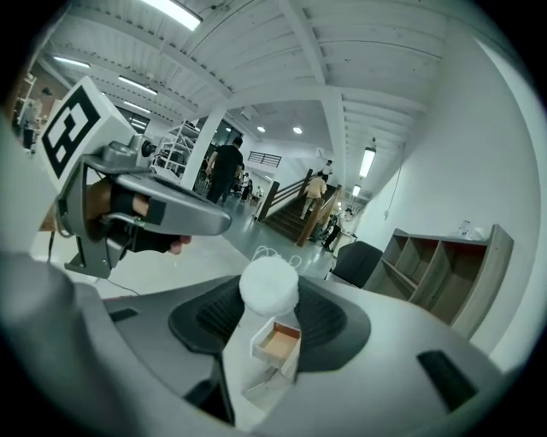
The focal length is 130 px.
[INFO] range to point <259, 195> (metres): 5.71
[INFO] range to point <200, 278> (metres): 1.24
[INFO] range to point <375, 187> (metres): 3.33
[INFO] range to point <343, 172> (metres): 3.47
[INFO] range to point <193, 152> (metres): 2.45
